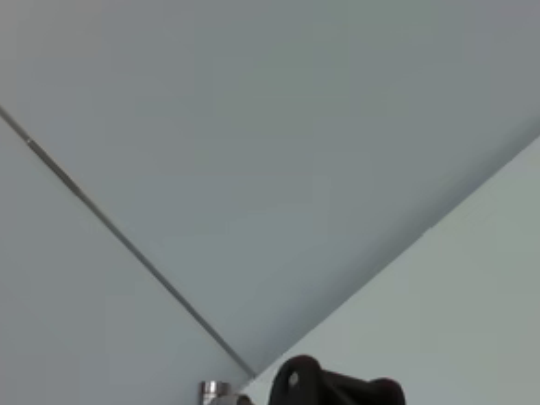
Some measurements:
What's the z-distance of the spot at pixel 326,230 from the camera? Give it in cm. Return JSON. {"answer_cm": 73.5}
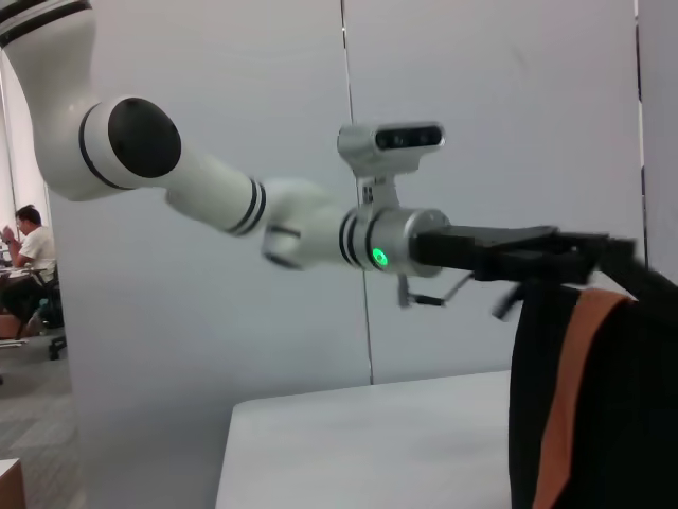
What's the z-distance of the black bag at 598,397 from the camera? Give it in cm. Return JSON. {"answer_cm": 32.1}
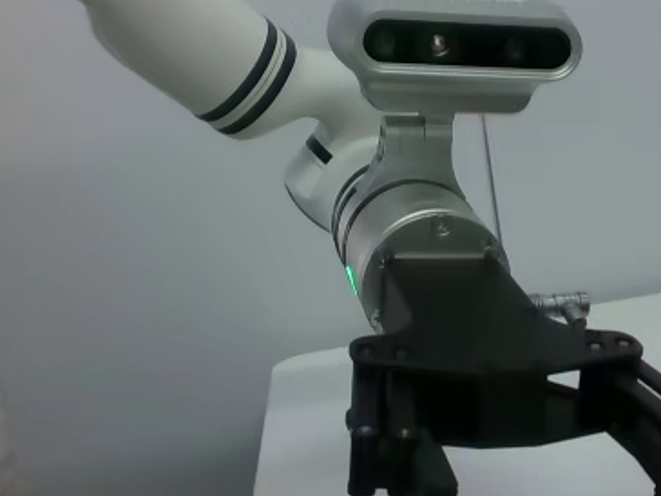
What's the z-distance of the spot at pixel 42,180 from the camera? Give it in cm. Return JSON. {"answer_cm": 82.2}
